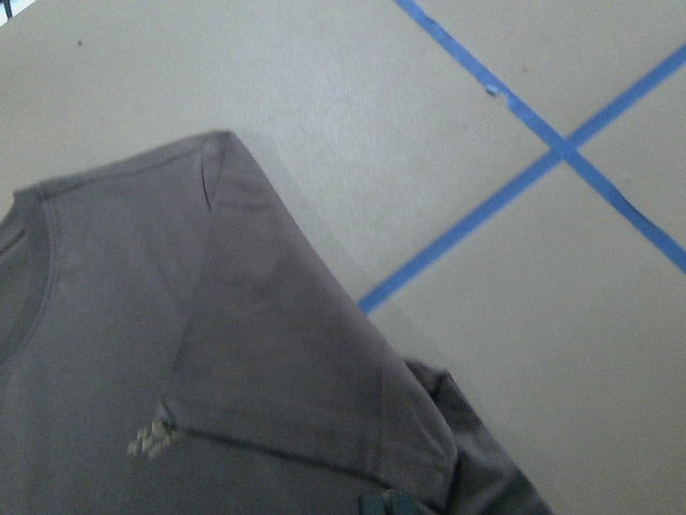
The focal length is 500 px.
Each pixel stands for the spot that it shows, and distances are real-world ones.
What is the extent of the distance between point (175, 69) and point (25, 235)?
0.17 m

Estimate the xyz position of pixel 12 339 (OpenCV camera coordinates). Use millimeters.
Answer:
(-228, 57, 339)

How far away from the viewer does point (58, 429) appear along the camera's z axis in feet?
1.02

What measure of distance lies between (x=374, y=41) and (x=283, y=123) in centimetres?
8.9

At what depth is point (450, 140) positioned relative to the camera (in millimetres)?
320

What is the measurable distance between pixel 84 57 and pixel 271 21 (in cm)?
16.2

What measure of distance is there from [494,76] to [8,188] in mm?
368

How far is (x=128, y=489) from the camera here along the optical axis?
0.956ft

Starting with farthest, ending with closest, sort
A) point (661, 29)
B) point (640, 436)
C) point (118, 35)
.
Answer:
1. point (118, 35)
2. point (661, 29)
3. point (640, 436)

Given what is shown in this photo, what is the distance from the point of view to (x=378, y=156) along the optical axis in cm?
32.7

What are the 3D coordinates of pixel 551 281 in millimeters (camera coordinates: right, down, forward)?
(117, 15, 281)

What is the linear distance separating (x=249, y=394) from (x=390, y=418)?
8.5 cm

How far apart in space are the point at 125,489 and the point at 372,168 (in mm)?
246

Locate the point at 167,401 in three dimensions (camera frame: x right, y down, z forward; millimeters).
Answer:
(-107, 89, 301)

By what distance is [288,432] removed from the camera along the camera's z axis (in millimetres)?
281

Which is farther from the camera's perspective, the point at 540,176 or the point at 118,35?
the point at 118,35

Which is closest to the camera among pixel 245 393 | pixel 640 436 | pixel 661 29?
pixel 640 436

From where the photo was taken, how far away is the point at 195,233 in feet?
1.10

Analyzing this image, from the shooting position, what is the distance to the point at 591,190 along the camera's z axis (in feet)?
0.96

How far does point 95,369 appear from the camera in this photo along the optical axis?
31.9 centimetres

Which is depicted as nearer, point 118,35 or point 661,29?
point 661,29

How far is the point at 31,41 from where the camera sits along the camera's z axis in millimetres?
426

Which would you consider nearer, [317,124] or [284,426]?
[284,426]
